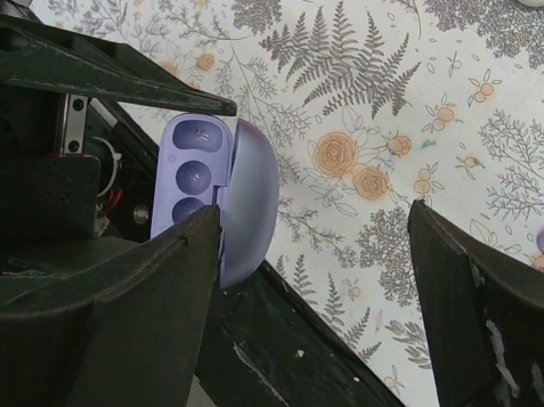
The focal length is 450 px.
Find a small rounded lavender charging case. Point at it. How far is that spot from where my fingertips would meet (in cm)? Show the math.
Where the fingertips would meet: pixel (314, 215), depth ≈ 14.9 cm
Small rounded lavender charging case: pixel (208, 167), depth ≈ 17.0 cm
Ahead = object depth - fingertip depth = 17.0 - 14.9 = 2.1 cm
Right of the fingertips ≈ -4.0 cm
Down from the fingertips ≈ -1.6 cm
Distance = √(ahead² + right² + down²) = √(2.1² + (-4.0)² + (-1.6)²) = 4.8 cm
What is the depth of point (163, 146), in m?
0.17
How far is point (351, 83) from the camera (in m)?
0.39
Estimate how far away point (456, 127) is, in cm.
35.5
